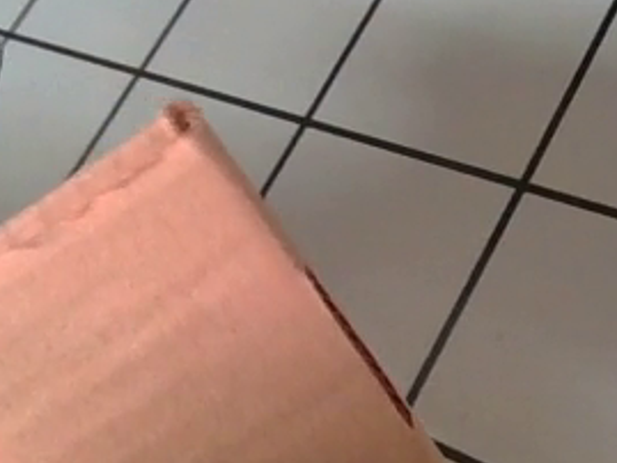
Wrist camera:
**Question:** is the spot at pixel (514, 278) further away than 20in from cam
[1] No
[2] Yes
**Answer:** 1

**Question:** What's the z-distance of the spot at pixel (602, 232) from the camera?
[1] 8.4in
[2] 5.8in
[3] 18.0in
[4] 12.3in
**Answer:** 4

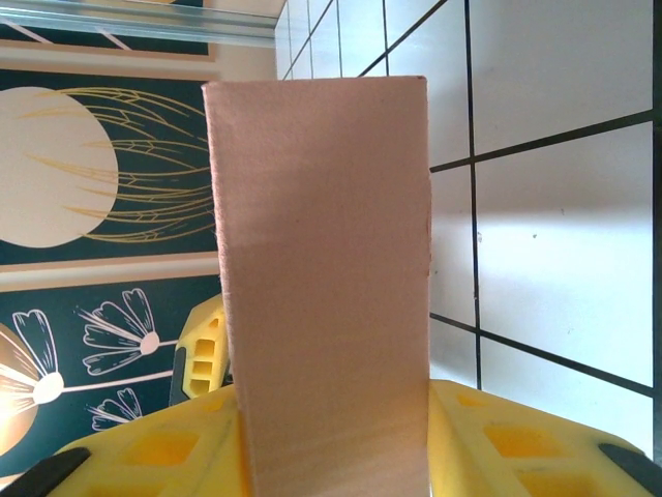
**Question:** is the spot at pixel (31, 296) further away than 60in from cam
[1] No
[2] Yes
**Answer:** 1

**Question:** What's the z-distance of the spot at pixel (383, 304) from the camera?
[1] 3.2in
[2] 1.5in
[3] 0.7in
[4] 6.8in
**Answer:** 1

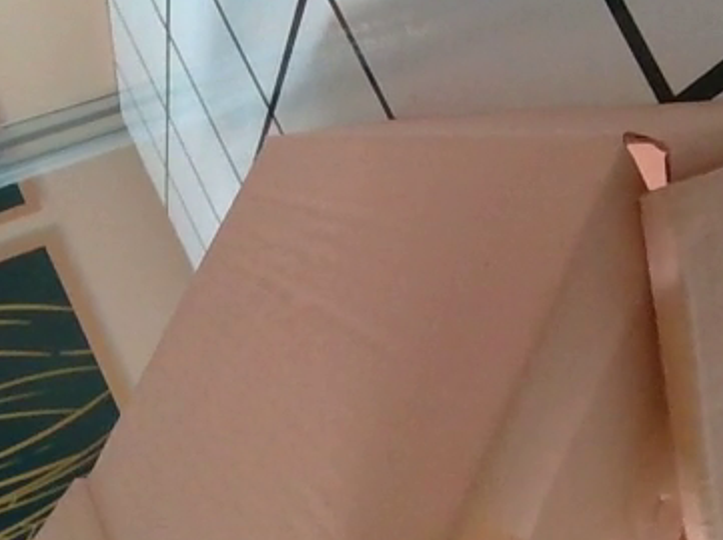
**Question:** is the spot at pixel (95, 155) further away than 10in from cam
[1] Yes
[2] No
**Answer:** 1

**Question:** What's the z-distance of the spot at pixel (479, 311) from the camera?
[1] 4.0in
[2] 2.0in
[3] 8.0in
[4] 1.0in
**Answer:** 1

